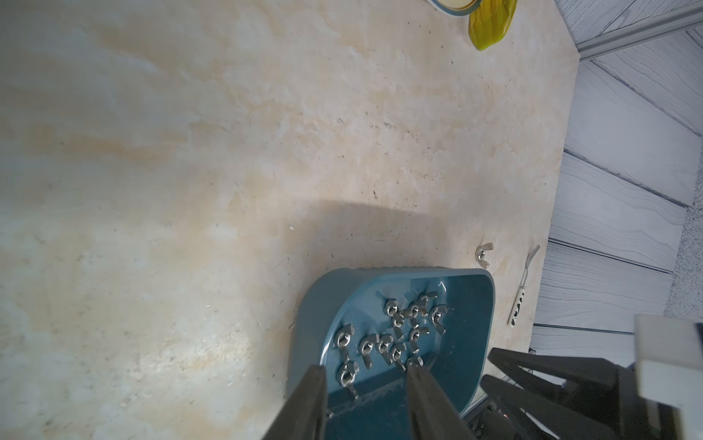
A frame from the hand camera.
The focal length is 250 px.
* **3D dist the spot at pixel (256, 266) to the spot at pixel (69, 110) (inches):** 4.7
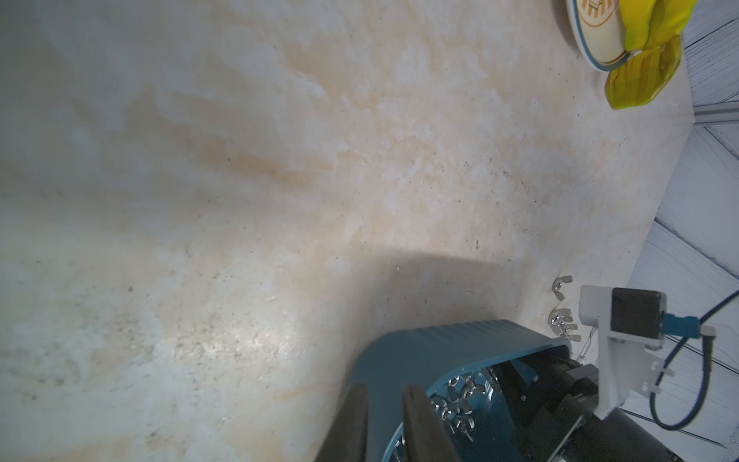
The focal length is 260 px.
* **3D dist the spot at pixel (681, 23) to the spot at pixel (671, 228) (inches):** 21.0
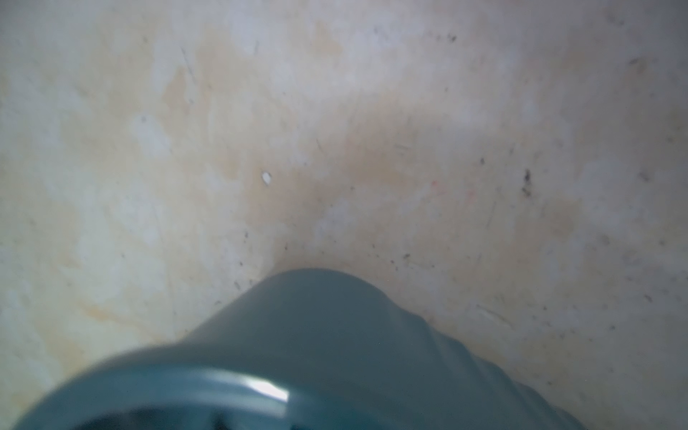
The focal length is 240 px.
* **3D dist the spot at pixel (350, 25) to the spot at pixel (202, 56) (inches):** 2.1
